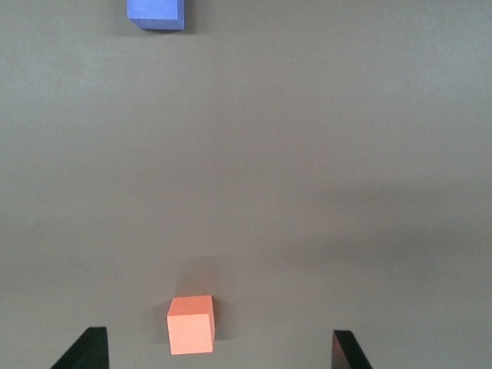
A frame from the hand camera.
estimated width of the orange block @ (x=190, y=315) (m) = 0.06
